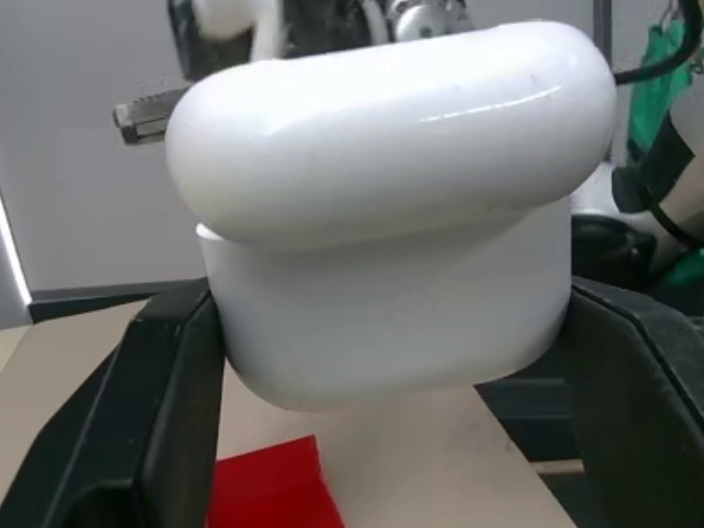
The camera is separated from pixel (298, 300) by 86 millimeters.
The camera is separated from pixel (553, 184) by 75 millimeters.
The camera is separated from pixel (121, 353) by 75 millimeters.
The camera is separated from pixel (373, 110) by 69 millimeters.
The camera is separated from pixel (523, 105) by 70 millimeters.
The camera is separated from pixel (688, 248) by 362 millimeters.
